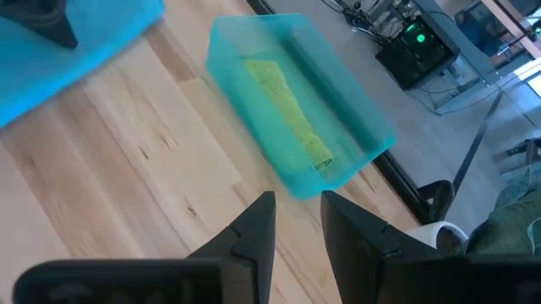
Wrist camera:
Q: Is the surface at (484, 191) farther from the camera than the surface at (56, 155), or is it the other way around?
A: the surface at (484, 191)
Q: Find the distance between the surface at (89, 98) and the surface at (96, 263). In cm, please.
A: roughly 31.1 cm
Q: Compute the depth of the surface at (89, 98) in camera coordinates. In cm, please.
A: roughly 28.7 cm
